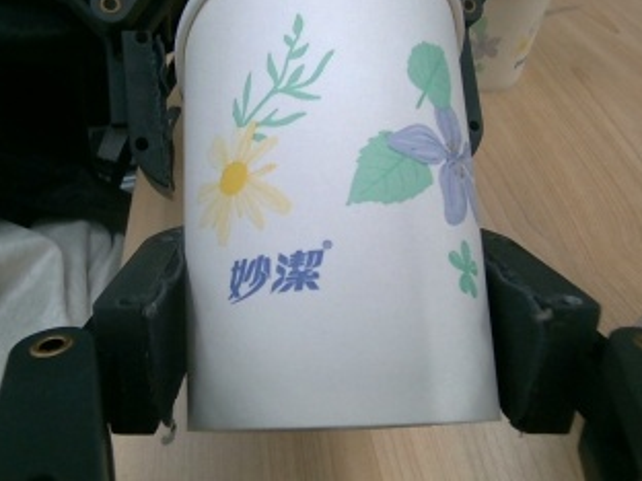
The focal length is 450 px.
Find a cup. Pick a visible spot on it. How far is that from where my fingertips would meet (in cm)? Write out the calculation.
Where the fingertips would meet: pixel (322, 260), depth ≈ 11.2 cm
Cup: pixel (336, 223), depth ≈ 7.3 cm
Forward = object depth - fingertip depth = 7.3 - 11.2 = -3.9 cm
Right of the fingertips ≈ -0.1 cm
Down from the fingertips ≈ -0.8 cm
Straight-line distance = sqrt(forward^2 + right^2 + down^2) = sqrt((-3.9)^2 + (-0.1)^2 + (-0.8)^2) = 4.0 cm
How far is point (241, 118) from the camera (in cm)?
8.3
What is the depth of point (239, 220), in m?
0.08
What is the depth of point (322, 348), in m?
0.07
